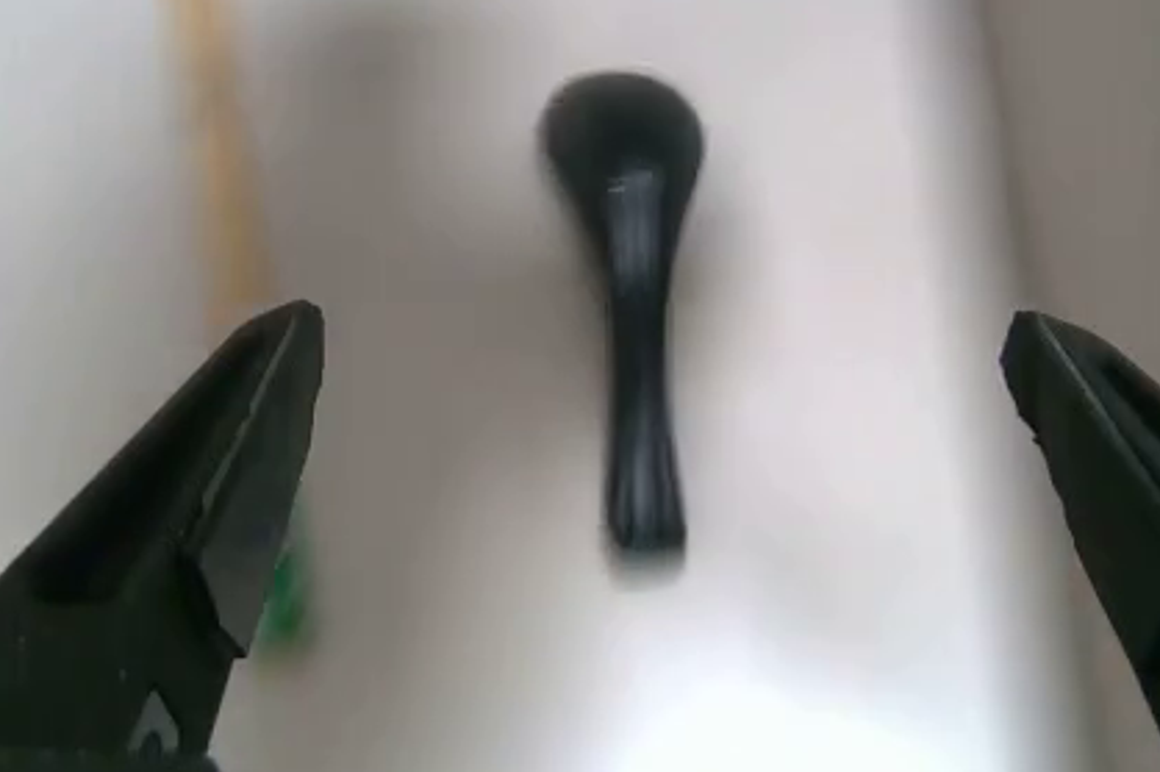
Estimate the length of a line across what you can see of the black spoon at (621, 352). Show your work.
Actual size ≈ 13.8 cm
Opposite edges: (621, 73), (621, 554)
Size in the image = 554 - 73 = 481 px
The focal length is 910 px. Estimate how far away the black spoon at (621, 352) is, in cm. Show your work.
Distance from the camera = focal length * actual size / size in the image = 910 * 13.8 / 481 = 26.1 cm
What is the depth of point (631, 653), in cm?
24.8
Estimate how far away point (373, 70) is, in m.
0.276
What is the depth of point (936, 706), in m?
0.246
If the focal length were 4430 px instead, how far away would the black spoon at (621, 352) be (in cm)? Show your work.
Distance from the camera = focal length * actual size / size in the image = 4430 * 13.8 / 481 = 127.1 cm
